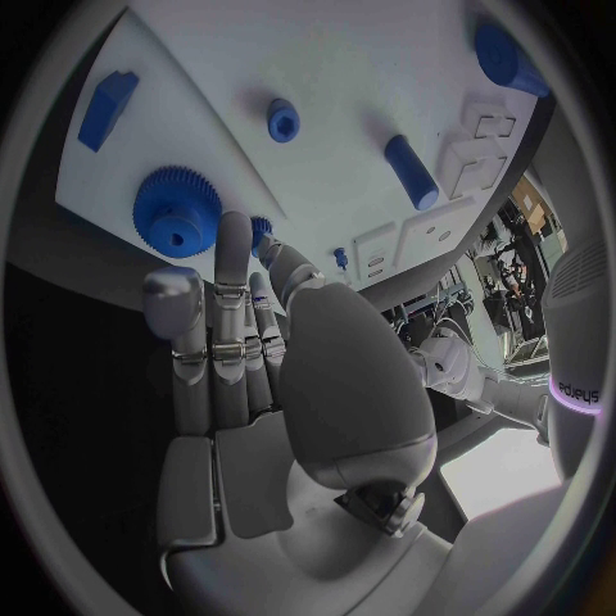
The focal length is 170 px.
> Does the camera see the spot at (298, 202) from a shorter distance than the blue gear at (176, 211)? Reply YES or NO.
NO
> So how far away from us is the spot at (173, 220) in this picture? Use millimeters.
Approximately 76 mm.
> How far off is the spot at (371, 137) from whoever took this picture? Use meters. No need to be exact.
Looks like 0.07 m.
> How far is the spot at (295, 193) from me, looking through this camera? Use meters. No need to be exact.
I'd say 0.10 m.
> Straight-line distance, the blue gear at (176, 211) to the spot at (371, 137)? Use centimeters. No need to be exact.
I'd say 11 cm.
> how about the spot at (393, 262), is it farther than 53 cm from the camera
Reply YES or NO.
NO
